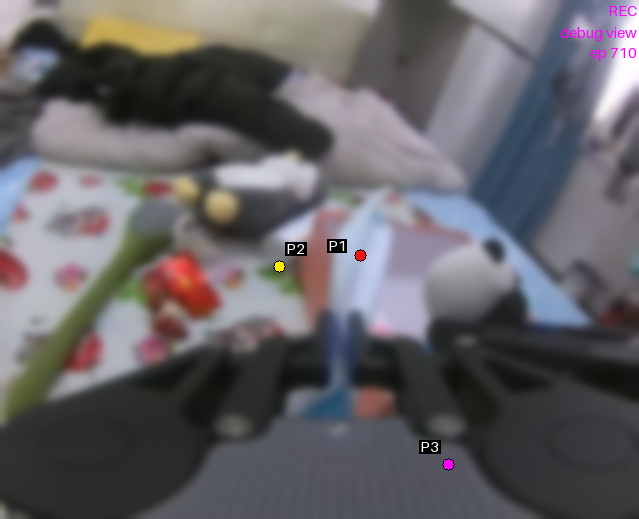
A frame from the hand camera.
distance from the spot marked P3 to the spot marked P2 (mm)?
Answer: About 568 mm.
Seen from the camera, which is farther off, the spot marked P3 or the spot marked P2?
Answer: Farther: the spot marked P2
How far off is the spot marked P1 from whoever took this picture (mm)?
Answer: It's about 187 mm away.
